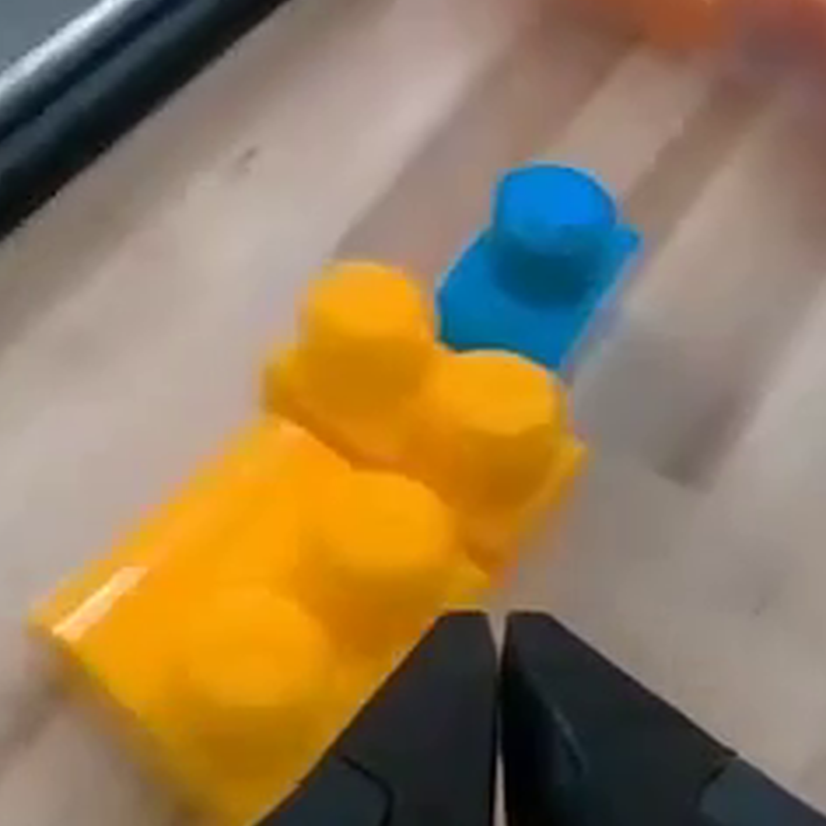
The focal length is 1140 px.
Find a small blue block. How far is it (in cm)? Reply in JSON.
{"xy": [537, 250], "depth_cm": 24.0}
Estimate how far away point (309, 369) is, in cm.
22.2
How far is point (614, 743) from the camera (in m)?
0.076
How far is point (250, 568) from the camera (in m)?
0.198
